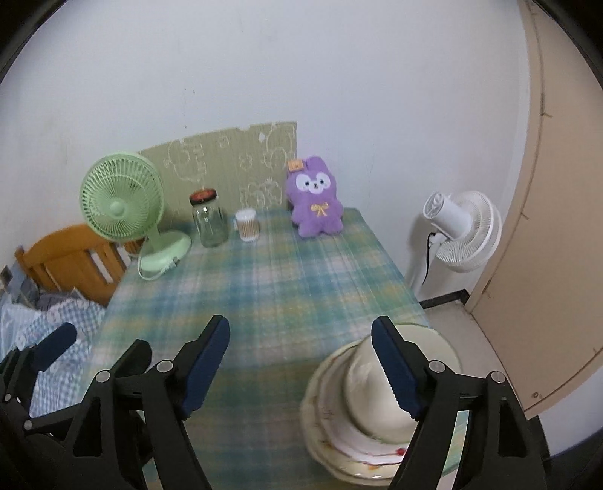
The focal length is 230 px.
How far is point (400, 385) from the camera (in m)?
0.073
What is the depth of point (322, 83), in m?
0.481
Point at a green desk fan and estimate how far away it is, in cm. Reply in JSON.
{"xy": [122, 203], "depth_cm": 36.0}
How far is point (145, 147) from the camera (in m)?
0.498
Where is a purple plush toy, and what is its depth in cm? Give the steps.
Position in the image: (311, 186)
Edges: (291, 202), (335, 192)
Size in the image = √((335 - 291)² + (202 - 192)²) = 45 px
True size ≈ 11.9 cm
Depth = focal length × true size / size in the image = 230 × 11.9 / 45 = 60.8 cm
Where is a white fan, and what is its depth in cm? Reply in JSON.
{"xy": [467, 220], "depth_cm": 58.3}
